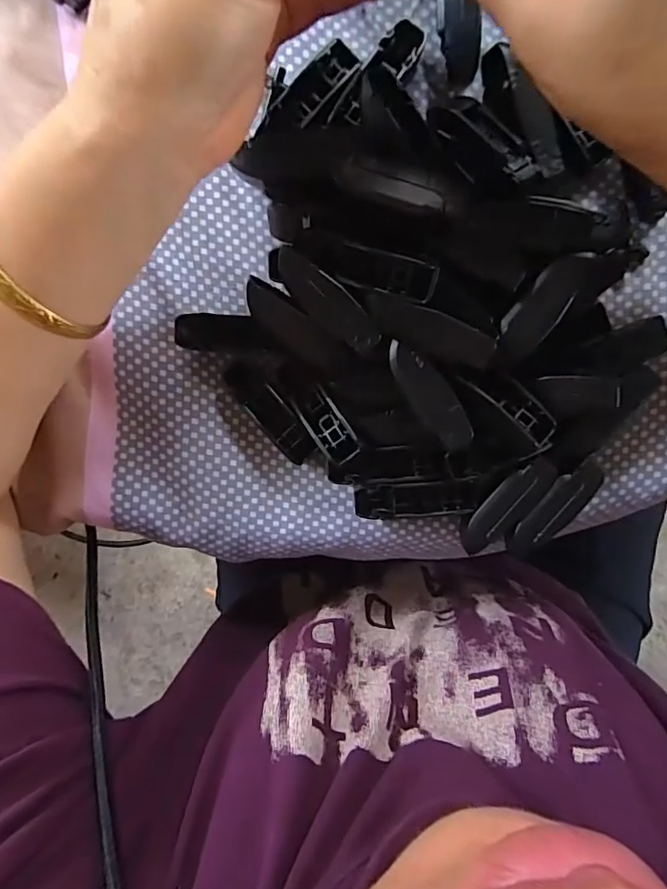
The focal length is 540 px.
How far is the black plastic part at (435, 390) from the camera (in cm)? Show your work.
Edge pixels: (392, 340), (464, 449)
Actual size ≈ 5.4 cm
Size in pixels = √((464 − 392)² + (449 − 340)²) = 131 px
Depth = focal length × actual size / size in pixels = 540 × 5.4 / 131 = 22.3 cm
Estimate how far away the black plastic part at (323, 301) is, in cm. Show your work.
Edge pixels: (278, 257), (375, 347)
Actual size ≈ 5.5 cm
Size in pixels = √((375 − 278)² + (347 − 257)²) = 132 px
Depth = focal length × actual size / size in pixels = 540 × 5.5 / 132 = 22.5 cm
